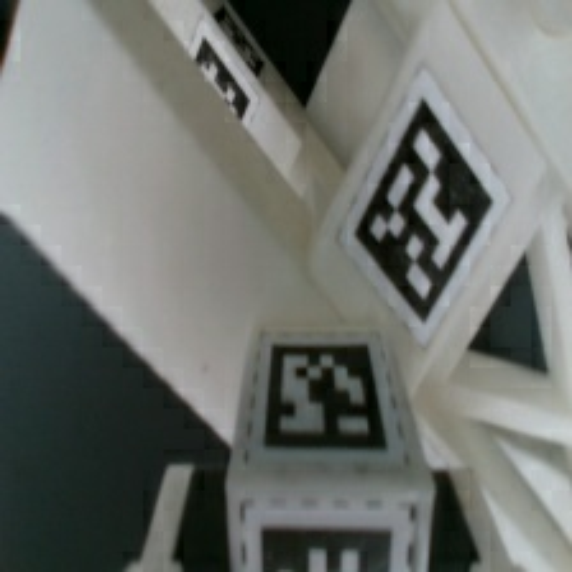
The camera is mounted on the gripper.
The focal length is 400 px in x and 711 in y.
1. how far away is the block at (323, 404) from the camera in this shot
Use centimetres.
7.0 cm
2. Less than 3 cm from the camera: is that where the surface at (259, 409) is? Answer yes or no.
no
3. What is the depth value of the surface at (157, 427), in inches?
8.2 in
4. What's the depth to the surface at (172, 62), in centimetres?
9.1 cm
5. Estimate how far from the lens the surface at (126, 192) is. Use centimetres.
8.4 cm
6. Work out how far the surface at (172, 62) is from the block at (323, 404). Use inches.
2.2 in
